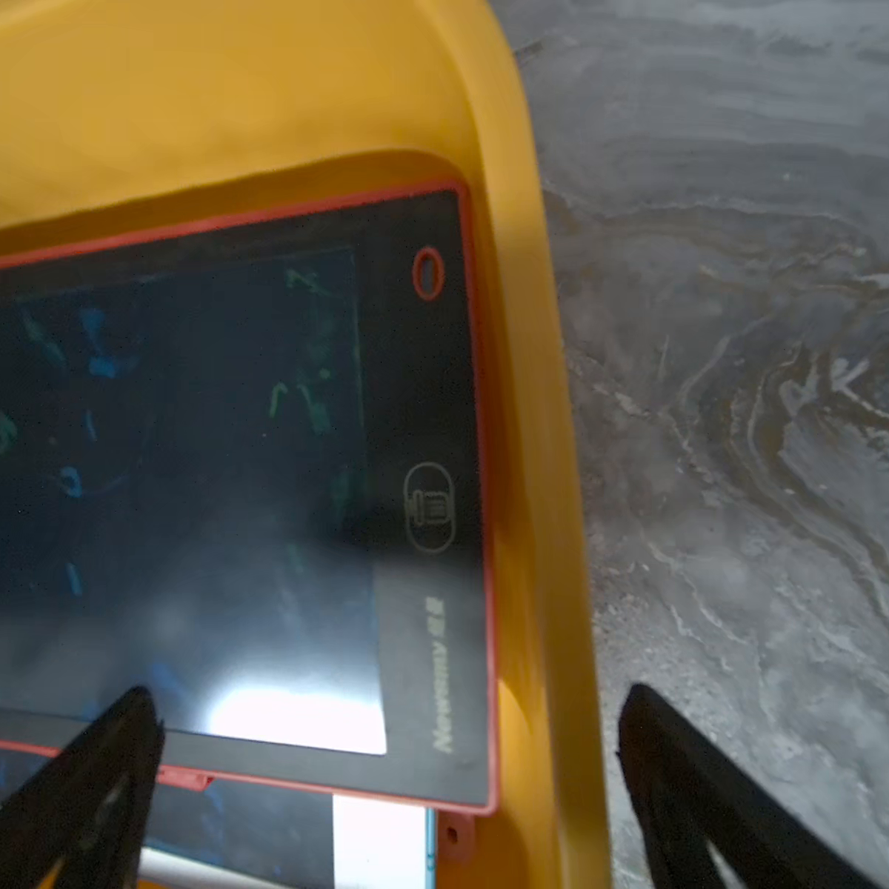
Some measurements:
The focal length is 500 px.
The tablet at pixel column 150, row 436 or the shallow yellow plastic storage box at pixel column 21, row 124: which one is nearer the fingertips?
tablet

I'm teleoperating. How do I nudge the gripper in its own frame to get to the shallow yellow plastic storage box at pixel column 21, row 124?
0.093 m to the left; 0.097 m up; 0.078 m forward

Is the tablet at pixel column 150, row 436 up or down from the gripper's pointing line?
up

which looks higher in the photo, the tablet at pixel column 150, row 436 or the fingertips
the tablet at pixel column 150, row 436

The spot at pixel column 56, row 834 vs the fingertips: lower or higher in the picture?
lower

